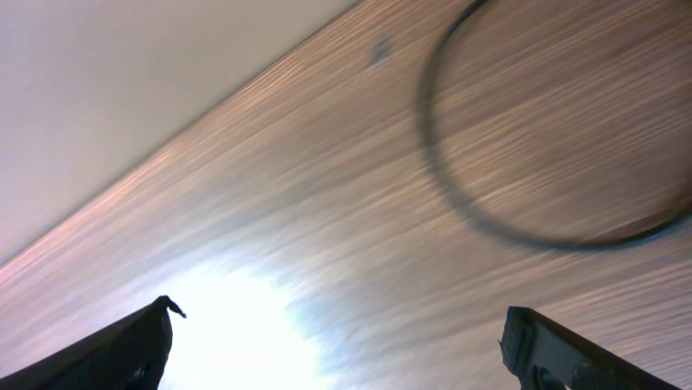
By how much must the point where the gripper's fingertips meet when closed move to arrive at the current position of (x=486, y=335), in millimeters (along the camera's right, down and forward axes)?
(88, 51, 118)

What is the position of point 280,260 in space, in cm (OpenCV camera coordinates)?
(-4.7, 5.1, 26.9)

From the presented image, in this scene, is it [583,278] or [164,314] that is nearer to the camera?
[164,314]

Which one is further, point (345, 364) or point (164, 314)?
point (345, 364)

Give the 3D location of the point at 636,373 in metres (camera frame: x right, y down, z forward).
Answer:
(0.052, 0.032, 0.061)

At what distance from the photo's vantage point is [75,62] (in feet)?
0.732

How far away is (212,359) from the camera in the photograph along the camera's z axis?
0.280 m

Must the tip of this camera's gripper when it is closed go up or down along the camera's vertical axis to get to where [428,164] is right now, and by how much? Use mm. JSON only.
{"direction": "up", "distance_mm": 55}

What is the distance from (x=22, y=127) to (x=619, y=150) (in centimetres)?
39.5

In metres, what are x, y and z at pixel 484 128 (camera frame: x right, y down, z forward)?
(0.093, -0.043, 0.228)

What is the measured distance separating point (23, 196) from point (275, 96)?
0.253 m

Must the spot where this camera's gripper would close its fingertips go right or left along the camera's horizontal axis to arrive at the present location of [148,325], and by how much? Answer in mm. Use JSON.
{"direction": "left", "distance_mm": 47}

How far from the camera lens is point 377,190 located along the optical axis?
248mm

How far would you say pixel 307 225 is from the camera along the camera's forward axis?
0.867 feet

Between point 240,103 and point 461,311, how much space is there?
0.237 meters

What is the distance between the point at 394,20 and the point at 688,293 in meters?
0.243

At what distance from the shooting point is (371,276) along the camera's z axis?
242 mm

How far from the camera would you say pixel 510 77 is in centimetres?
22.6

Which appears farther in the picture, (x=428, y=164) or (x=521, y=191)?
(x=428, y=164)

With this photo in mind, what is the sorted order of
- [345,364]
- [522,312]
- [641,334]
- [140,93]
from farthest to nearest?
[140,93] → [345,364] → [641,334] → [522,312]

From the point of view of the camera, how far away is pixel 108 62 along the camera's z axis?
23.3 centimetres

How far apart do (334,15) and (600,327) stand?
0.907 feet

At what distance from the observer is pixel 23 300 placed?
37.3cm

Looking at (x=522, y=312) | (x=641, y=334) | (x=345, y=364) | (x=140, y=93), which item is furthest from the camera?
(x=140, y=93)

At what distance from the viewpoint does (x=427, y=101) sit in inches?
9.58

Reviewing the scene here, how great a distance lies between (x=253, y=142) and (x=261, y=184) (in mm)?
37

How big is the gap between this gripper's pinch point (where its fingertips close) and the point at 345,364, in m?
0.168
